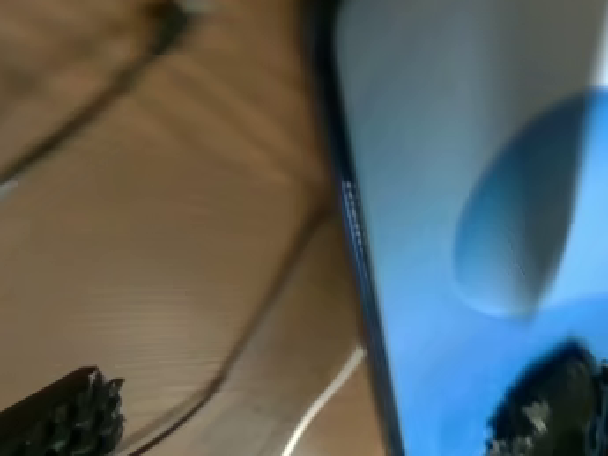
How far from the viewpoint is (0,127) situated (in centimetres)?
20.7

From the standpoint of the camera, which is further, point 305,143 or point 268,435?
point 268,435

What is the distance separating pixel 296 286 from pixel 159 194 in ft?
0.592

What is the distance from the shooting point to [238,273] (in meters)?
0.371

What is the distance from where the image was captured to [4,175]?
21.9 cm

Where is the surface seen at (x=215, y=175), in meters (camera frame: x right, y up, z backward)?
(-0.045, 0.028, -0.303)

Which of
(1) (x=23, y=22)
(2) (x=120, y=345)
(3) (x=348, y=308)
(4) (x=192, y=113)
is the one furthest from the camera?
(3) (x=348, y=308)

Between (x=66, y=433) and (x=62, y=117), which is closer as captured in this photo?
(x=66, y=433)

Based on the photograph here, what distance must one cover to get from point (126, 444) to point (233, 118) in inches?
9.02

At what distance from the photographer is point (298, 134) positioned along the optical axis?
335 millimetres

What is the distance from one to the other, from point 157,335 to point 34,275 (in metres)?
0.102

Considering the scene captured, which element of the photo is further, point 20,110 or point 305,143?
point 305,143

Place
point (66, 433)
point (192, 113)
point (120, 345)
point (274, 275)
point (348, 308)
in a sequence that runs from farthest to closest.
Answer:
point (348, 308)
point (274, 275)
point (120, 345)
point (192, 113)
point (66, 433)

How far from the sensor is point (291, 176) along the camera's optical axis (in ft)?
1.163

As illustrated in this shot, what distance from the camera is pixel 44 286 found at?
262 millimetres

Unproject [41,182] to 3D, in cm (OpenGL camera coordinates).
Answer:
(-10.1, 1.8, -23.2)

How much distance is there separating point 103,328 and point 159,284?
0.035 meters

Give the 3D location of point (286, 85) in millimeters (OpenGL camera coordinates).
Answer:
(-9, 76, -303)

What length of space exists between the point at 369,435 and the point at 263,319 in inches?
21.71

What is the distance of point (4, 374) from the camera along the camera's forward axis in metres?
0.275

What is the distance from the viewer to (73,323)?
11.31 inches

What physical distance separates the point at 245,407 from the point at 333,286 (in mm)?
125

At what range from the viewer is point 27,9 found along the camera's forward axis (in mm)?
191
